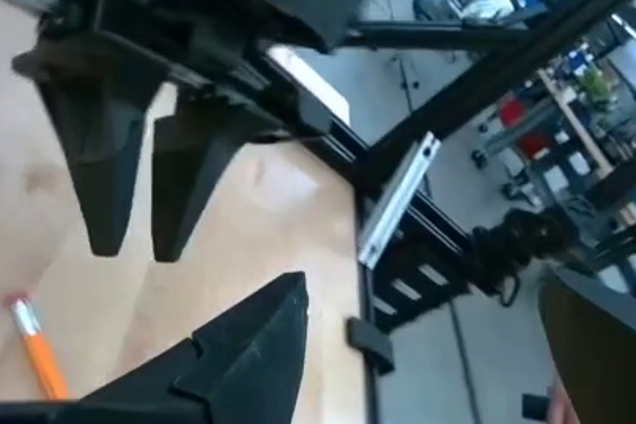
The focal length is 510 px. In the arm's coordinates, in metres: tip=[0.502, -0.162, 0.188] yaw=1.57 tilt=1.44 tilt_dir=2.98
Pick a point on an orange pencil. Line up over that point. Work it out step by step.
Orange pencil: pixel (18, 301)
Where the gripper would land: below the picture
Error right in the picture ≈ -0.047 m
Error up in the picture ≈ 0.083 m
Picture right, in the arm's axes = (cos(yaw), sin(yaw)) = (cos(1.57), sin(1.57)) = (0.001, 1.000)
Picture up, in the arm's axes = (-sin(yaw), cos(yaw)) = (-1.000, 0.001)
Move = error right * picture right + error up * picture up = -0.047 * (0.001, 1.000) + 0.083 * (-1.000, 0.001) = (-0.083, -0.047) m
Goal = tip + move = (0.502, -0.162) + (-0.083, -0.047) = (0.419, -0.209) m
Length of the move = sqrt((-0.083)^2 + (-0.047)^2) = 0.095 m
Lined up to begin with (within 0.02 m)? 0.095 >= 0.02, so no
